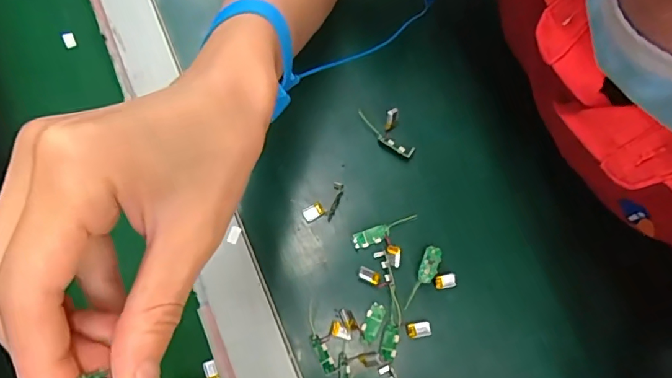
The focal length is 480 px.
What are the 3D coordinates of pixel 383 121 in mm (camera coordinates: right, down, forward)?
(38, -54, 380)

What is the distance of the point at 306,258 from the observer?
0.351 m

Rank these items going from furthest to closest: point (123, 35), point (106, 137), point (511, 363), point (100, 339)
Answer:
1. point (123, 35)
2. point (511, 363)
3. point (100, 339)
4. point (106, 137)

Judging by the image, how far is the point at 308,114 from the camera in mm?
390

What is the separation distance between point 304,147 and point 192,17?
6.09 inches

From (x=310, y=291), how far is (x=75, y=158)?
23.2cm

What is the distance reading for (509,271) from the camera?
13.83 inches

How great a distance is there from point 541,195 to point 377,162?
125 millimetres

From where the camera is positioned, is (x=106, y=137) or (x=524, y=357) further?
(x=524, y=357)

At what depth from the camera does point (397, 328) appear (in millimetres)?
339

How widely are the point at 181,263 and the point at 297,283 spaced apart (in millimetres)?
192

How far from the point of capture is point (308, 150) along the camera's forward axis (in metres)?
0.378

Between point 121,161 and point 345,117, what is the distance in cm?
26.0

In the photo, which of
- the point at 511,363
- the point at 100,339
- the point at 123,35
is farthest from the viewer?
the point at 123,35

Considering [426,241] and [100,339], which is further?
[426,241]

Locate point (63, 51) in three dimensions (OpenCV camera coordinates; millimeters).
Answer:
(-226, -114, 397)

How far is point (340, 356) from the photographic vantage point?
0.334 meters

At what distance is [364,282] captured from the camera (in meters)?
0.345

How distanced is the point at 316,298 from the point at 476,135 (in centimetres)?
17.2

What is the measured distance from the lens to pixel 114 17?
39.1 centimetres

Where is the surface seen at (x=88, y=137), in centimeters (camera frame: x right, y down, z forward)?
(-7.2, -1.5, 13.9)

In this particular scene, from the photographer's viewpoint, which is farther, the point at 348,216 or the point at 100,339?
the point at 348,216

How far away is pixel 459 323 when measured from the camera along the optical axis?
0.341 metres
